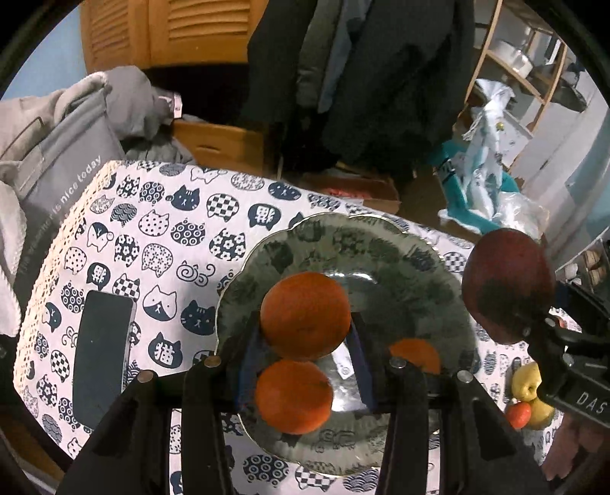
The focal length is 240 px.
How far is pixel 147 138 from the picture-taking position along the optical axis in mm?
473

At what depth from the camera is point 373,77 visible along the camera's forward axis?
295mm

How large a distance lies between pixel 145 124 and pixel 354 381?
679 millimetres

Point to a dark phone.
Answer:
(101, 358)

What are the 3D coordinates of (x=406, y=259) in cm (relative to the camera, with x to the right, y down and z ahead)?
(11.8, 0.3, 25.2)

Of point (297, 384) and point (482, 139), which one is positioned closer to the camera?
point (297, 384)

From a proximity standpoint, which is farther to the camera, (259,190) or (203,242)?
(259,190)

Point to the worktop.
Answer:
(160,236)

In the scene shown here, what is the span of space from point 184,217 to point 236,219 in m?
0.067

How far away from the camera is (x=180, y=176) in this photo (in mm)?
267

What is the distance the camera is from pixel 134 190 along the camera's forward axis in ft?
0.828

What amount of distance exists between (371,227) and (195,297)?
8.32 inches

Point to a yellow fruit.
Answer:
(526,383)

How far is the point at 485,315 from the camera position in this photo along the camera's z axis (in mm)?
100

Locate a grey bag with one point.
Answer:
[57,168]

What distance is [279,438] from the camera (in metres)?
0.166

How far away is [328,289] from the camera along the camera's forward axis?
0.106 metres

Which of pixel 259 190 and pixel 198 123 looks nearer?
pixel 259 190

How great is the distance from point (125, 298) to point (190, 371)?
7.91 inches

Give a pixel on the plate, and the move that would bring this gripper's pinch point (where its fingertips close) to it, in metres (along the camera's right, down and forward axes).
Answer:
(416,267), offset (0.128, -0.023, 0.114)

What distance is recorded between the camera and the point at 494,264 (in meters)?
0.100

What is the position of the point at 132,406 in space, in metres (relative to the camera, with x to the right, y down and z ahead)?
(-0.056, 0.049, 0.049)
